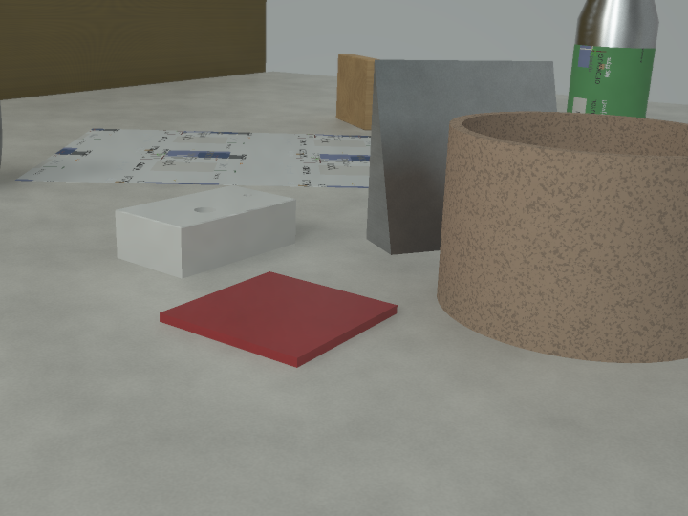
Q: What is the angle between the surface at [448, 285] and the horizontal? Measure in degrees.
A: 90°
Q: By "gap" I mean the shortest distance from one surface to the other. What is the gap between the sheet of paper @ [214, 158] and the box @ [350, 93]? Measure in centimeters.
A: 3.0 cm
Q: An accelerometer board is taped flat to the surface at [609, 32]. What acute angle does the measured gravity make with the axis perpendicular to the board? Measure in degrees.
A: 90°
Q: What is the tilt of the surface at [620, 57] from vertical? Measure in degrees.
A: 0°
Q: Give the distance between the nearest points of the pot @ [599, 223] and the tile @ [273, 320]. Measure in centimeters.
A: 1.9 cm
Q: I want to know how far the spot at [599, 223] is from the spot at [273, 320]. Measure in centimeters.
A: 11.3 cm
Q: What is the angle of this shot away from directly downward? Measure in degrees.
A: 73°
